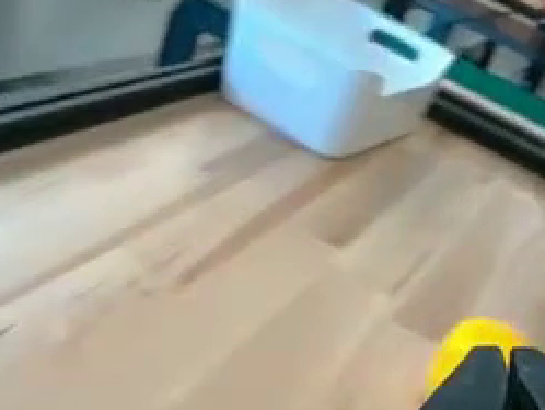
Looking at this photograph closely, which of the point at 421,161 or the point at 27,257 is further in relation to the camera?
the point at 421,161

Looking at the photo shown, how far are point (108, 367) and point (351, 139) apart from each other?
31.2 centimetres

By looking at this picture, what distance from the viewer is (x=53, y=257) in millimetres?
379

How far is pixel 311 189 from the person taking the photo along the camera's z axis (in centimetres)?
52.4

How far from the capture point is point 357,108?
0.559 metres

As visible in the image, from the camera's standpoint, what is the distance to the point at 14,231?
38.9cm

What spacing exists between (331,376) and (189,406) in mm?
74

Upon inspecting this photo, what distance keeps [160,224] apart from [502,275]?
0.781ft

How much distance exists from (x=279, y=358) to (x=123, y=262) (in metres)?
0.096

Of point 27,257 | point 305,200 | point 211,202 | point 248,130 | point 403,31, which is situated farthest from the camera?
point 403,31

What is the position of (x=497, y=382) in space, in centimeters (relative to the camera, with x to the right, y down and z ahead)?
(2.8, 2.2, 8.5)

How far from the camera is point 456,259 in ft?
1.623

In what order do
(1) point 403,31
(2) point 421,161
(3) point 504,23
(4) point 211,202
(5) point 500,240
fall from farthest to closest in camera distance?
(3) point 504,23
(1) point 403,31
(2) point 421,161
(5) point 500,240
(4) point 211,202

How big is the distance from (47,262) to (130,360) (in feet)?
0.248

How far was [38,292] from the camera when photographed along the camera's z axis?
354 millimetres

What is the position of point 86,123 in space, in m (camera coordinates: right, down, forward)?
(-0.115, -0.051, 0.503)

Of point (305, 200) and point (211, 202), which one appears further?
point (305, 200)

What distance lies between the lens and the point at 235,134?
0.566 meters

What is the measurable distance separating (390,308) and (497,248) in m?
0.154

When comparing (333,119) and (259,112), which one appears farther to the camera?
(259,112)

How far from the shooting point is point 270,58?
22.76 inches

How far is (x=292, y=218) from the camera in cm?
48.0

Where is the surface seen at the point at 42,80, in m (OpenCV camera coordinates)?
(-0.742, -0.410, 2.665)
